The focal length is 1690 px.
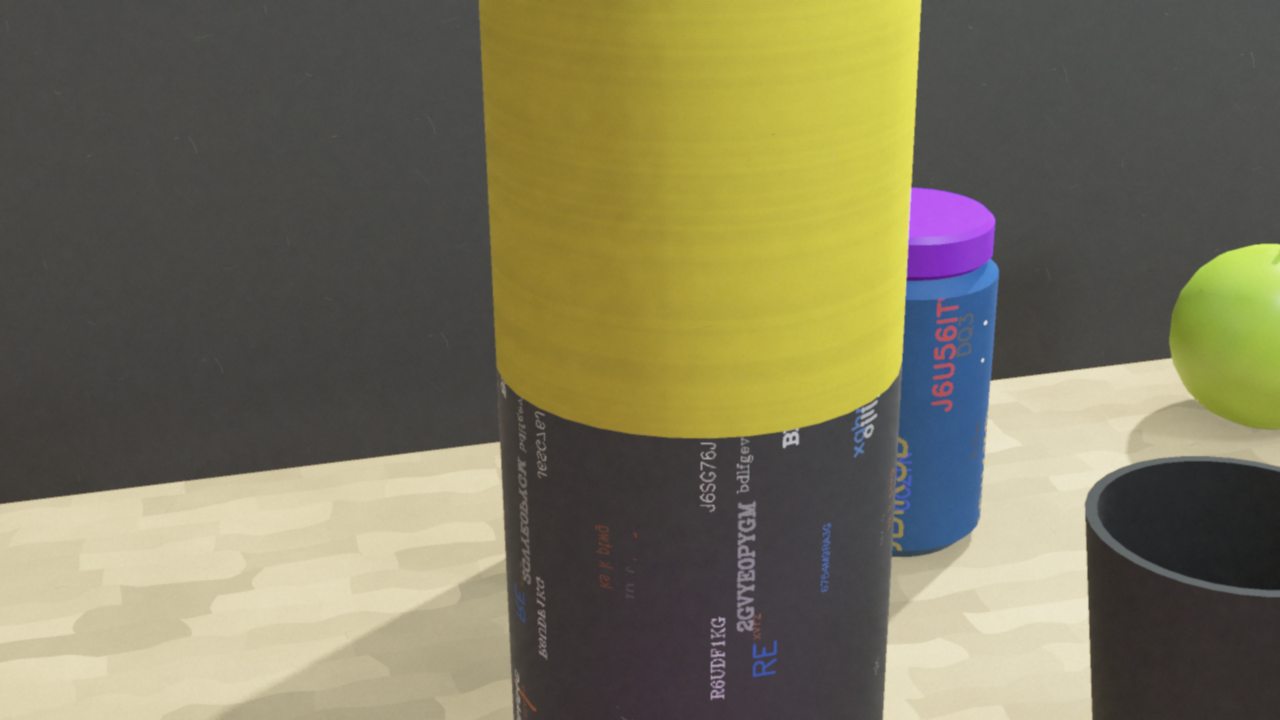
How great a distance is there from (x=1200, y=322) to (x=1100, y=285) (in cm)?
19.7

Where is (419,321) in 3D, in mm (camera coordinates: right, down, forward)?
(-101, -18, 773)

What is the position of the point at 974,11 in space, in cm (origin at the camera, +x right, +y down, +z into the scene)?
(15.5, -16.2, 78.6)

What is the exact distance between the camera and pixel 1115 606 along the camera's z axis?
0.42 meters

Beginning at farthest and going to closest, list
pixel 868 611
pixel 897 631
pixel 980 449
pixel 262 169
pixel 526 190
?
1. pixel 262 169
2. pixel 980 449
3. pixel 897 631
4. pixel 868 611
5. pixel 526 190

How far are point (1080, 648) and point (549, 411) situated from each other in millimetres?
268

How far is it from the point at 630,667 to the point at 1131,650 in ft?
0.46

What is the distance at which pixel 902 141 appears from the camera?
0.33m

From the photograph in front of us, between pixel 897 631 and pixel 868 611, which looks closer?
pixel 868 611

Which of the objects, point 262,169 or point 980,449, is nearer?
point 980,449

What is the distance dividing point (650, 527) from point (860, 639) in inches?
2.35

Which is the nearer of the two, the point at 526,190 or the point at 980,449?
the point at 526,190

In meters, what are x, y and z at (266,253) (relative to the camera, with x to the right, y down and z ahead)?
(-0.164, -0.047, 0.743)

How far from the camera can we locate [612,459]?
0.34 meters

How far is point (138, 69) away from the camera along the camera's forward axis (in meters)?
0.70

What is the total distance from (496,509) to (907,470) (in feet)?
0.51

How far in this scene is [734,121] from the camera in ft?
1.00

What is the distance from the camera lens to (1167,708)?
41.6cm

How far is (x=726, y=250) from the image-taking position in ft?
1.03

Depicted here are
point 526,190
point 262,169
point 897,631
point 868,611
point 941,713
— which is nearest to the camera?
point 526,190

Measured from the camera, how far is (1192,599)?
1.305ft

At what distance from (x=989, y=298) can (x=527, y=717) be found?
0.828 ft

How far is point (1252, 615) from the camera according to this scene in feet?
1.29
